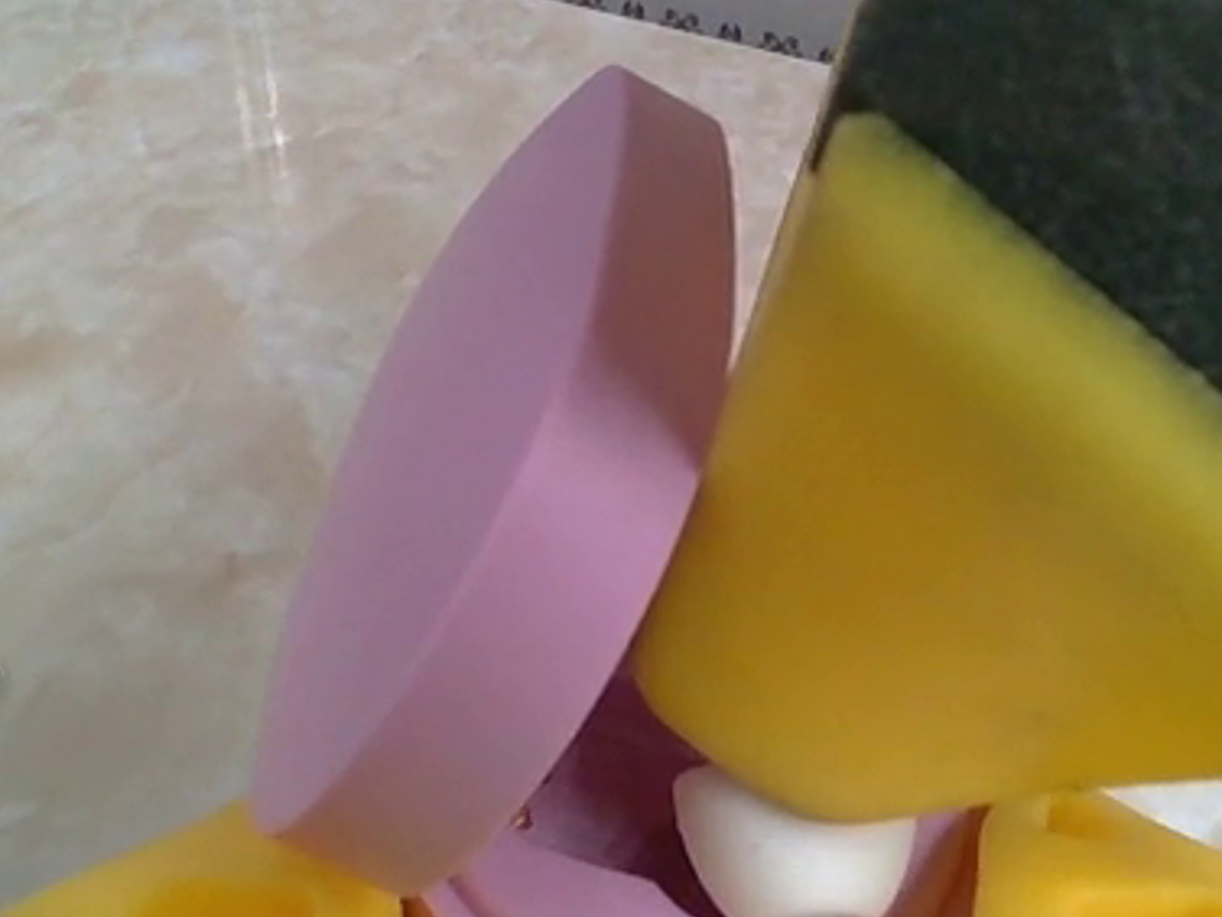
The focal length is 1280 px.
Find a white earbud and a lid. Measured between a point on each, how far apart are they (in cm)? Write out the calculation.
White earbud: at (781, 869), depth ≈ 6.9 cm
Lid: at (485, 554), depth ≈ 5.6 cm
Gap across the image ≈ 2.4 cm
Depth gap = 6.9 - 5.6 = 1.3 cm
Straight-line distance = sqrt(gap across the image^2 + depth gap^2) = sqrt(2.4^2 + 1.3^2) = 2.7 cm
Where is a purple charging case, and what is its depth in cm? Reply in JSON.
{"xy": [463, 749], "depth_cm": 5.6}
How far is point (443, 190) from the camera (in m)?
0.522
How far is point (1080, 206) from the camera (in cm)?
4.1
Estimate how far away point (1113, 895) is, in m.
0.069
